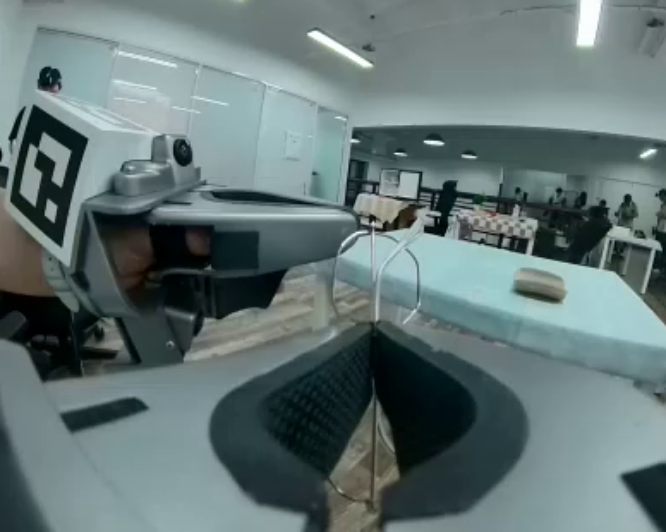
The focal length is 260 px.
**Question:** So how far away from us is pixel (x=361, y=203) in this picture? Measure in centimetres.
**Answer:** That's 392.1 centimetres.

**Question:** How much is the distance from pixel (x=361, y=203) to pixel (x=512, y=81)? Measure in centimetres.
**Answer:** I get 306.3 centimetres.

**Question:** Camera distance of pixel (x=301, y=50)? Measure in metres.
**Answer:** About 3.417 metres from the camera.

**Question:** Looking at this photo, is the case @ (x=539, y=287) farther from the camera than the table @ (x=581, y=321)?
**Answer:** Yes.

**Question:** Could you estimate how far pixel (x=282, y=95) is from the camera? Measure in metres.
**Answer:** The depth is 3.605 metres.

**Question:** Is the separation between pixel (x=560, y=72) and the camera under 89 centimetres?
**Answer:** No.

